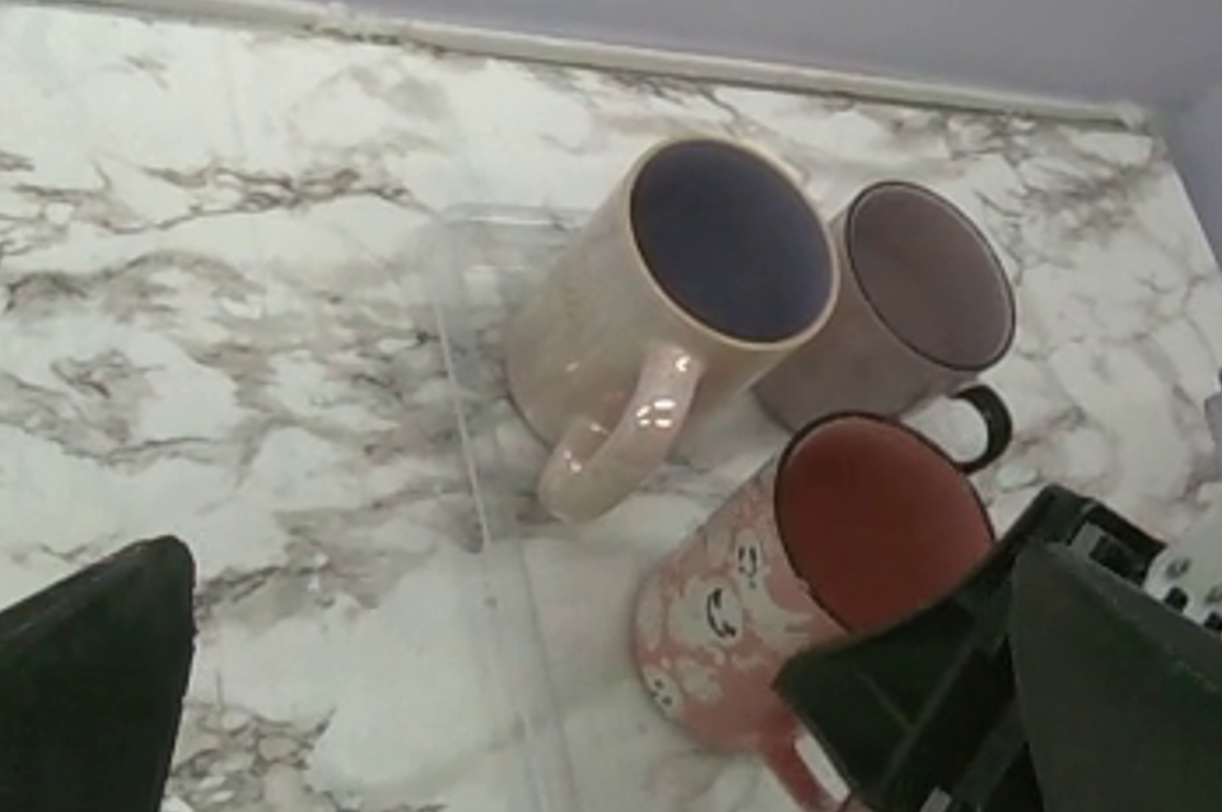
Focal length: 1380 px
(1) To be placed on the handle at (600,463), does the mug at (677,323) have to go down or up in the frame?
a: down
b: up
Solution: a: down
(2) Is the mug thinner than 0.2 metres in width?
a: Yes
b: No
Solution: a: Yes
